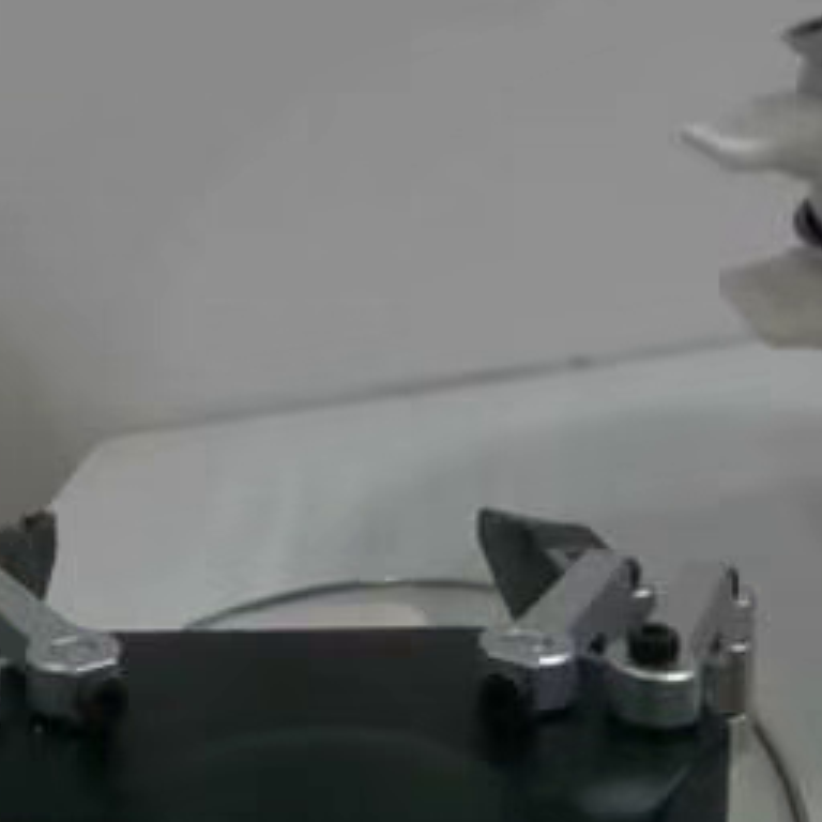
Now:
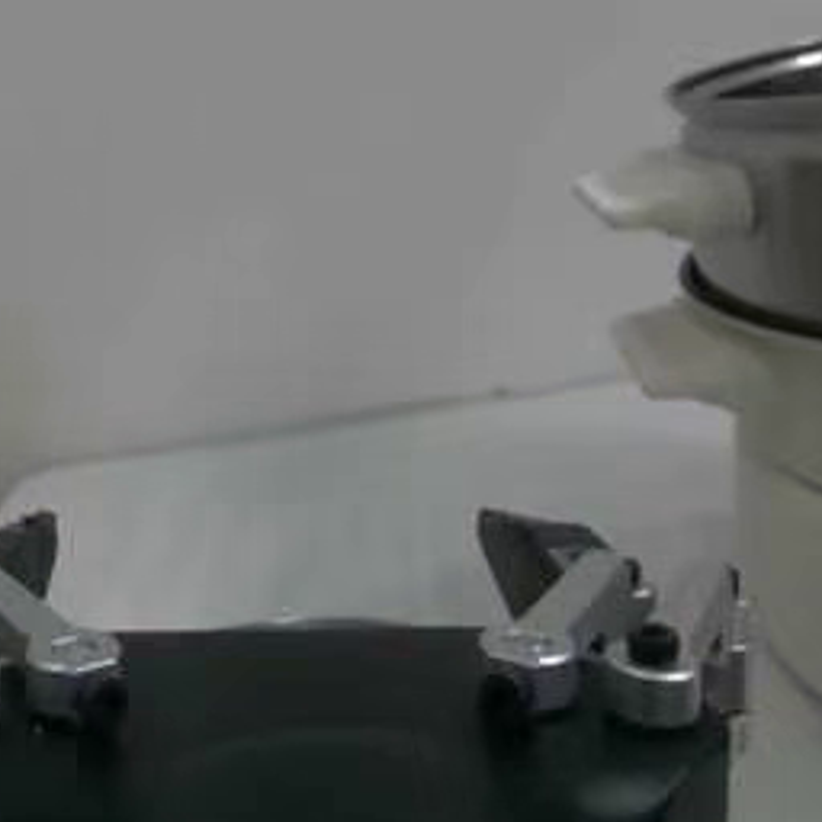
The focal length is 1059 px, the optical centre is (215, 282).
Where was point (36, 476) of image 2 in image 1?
[108, 441]
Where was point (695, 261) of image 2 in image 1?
[811, 208]
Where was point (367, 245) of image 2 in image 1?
[445, 210]
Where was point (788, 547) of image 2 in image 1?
out of view
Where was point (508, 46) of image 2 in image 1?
[594, 5]
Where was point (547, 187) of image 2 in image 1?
[632, 150]
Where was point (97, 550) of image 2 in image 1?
[174, 512]
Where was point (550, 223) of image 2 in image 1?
[635, 187]
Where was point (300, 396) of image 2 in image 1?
[374, 363]
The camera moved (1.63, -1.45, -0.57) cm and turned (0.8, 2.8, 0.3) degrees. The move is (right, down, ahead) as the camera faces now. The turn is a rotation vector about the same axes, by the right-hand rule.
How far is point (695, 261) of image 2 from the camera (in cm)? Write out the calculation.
Match in image 1: (811, 208)
Lens distortion: small
Without the rotation = (811, 208) rotated by (-0.8, -2.8, -0.3) degrees = (744, 222)
Parallax in x = 744 - 695 = 49 px
Pixels from centre = 744 - 215 = 529 px
Depth = (focal length × move right - pixels from centre × move ahead) / parallax = (1059 × 1.63 - 529 × (-0.57)) / 49 = (1726.17 - (-301.53)) / 49 = 2027.7 / 49 = 41.4 cm
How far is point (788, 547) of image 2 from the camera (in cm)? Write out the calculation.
Match in image 1: out of view, so can't triangulate
Depth ≈ 36.4 cm
